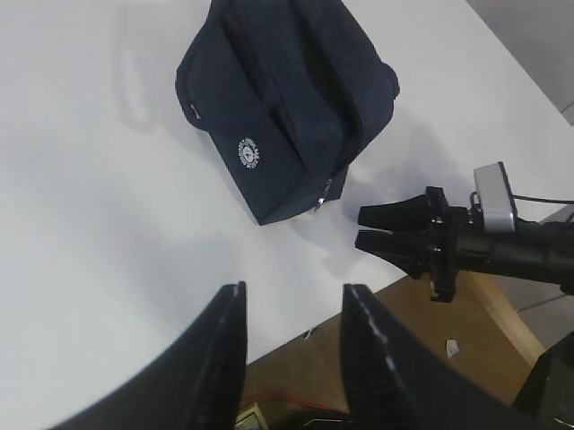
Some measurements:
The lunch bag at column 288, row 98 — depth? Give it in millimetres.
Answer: 396
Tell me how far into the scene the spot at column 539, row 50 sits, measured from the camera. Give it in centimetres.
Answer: 91.1
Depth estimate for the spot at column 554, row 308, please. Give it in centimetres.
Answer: 157.2
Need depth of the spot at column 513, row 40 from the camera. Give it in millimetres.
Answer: 937
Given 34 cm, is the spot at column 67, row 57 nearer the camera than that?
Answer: no
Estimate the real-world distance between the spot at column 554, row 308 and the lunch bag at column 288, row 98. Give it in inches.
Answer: 62.2
